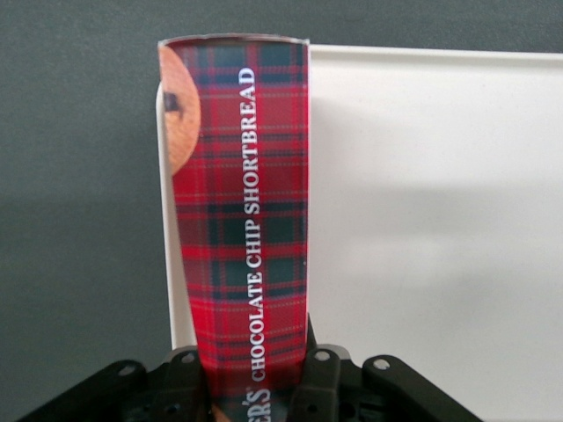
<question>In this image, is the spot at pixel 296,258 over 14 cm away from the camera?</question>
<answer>no</answer>
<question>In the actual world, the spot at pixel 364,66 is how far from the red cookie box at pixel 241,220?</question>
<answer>about 13.7 cm</answer>
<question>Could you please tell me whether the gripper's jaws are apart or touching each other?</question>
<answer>The gripper's jaws are apart, with the package between them.</answer>
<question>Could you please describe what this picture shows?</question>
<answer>A black gripper is at a red tartan box of chocolate chip shortbread, with a white tray-like object behind it on a dark grey surface.</answer>
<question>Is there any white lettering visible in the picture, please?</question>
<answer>Yes, there is white lettering on the package.</answer>
